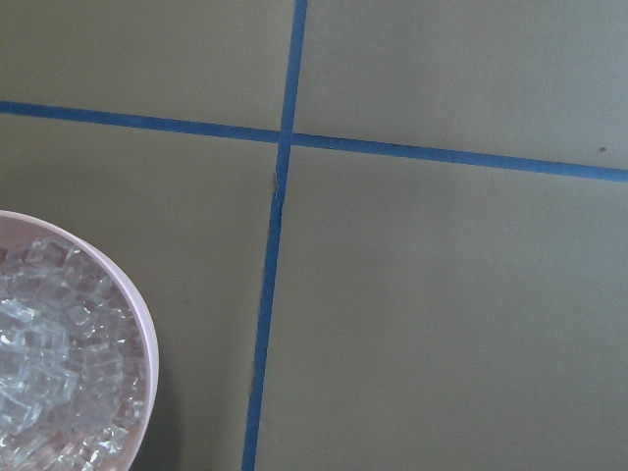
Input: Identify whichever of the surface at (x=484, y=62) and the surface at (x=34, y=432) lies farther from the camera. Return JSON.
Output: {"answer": "surface at (x=484, y=62)"}
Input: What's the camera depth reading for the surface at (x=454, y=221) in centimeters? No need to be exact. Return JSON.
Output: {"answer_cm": 37}
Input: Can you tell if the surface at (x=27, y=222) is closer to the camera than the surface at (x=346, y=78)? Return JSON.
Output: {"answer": true}
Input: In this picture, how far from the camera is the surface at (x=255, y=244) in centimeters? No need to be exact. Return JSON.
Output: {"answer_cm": 36}
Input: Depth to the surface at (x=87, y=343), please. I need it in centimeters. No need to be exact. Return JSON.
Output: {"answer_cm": 30}
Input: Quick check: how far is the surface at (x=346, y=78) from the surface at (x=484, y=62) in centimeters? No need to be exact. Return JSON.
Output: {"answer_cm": 11}
